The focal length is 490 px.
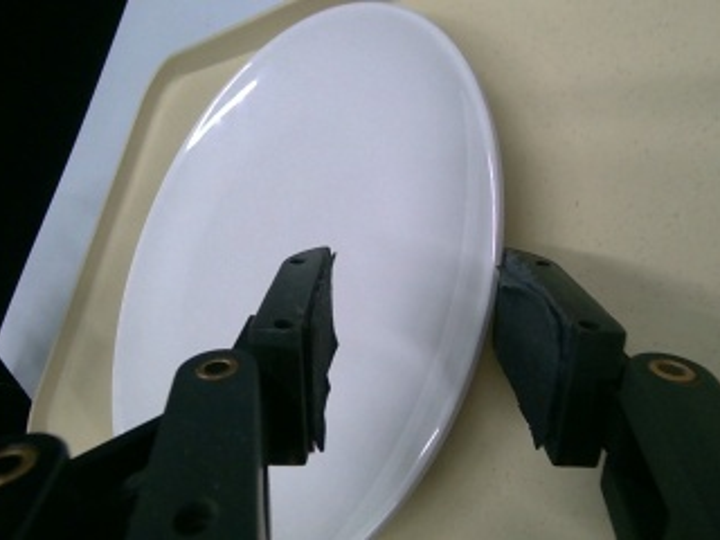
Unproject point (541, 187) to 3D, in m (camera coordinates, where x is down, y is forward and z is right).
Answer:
(-0.021, 0.123, 0.046)

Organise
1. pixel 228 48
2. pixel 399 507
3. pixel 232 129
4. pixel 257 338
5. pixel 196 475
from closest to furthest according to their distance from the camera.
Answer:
pixel 196 475
pixel 257 338
pixel 399 507
pixel 232 129
pixel 228 48

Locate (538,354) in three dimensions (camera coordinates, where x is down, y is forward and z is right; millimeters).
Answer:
(14, 79, 29)

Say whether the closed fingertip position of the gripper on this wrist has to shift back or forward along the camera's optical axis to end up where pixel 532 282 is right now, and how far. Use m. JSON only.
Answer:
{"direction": "back", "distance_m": 0.030}

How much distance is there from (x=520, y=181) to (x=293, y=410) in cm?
8.4

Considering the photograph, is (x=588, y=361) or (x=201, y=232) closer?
(x=588, y=361)

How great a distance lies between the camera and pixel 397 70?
0.530ft

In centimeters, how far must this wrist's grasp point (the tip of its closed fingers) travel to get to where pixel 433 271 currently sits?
1.5

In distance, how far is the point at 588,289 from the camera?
0.108 m

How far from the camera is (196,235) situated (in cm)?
23.1

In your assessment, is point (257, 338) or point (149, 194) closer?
point (257, 338)

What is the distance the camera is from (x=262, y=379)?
7.5cm

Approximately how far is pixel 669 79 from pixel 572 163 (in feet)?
0.087

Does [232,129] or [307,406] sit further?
[232,129]

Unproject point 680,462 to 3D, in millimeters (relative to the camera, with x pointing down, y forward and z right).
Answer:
(21, 52, 35)

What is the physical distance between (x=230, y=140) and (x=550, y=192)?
156mm

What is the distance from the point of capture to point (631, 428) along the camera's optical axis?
2.47 inches

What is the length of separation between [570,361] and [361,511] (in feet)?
0.228

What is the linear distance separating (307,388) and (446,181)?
0.242 feet

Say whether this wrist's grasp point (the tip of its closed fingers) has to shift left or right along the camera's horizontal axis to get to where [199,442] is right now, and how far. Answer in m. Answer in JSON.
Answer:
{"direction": "left", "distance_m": 0.031}

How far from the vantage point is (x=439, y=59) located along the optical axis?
0.139 metres

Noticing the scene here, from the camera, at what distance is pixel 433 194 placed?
133mm

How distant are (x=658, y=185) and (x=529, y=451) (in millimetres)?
65

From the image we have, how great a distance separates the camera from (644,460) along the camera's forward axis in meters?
0.061

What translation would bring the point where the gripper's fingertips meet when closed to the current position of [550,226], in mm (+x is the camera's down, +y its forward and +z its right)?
(-17, 7, 35)

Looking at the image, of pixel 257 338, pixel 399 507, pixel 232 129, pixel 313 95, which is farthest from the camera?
pixel 232 129

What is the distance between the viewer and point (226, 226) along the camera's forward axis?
0.218 metres
